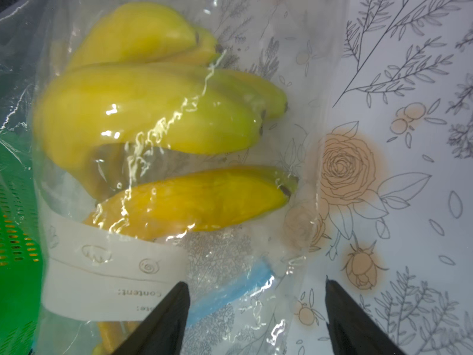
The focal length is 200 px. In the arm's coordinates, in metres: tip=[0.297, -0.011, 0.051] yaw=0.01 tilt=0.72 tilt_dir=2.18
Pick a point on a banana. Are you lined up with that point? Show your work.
Banana: at (143, 32)
Spot straight below the gripper: (283, 266)
Offset right in the image: about -0.058 m
Offset up in the image: about 0.129 m
Image right, in the arm's axes = (cos(yaw), sin(yaw)) = (cos(0.01), sin(0.01)) = (1.000, 0.010)
Image up, in the arm's axes = (-sin(yaw), cos(yaw)) = (-0.010, 1.000)
Move = offset right * image right + offset up * image up = -0.058 * (1.000, 0.010) + 0.129 * (-0.010, 1.000) = (-0.059, 0.128) m
Goal = tip + move = (0.297, -0.011) + (-0.059, 0.128) = (0.238, 0.117) m
Length of the move = sqrt((-0.059)^2 + 0.128^2) = 0.141 m
Lined up (within 0.02 m)? 0.141 >= 0.02, so no
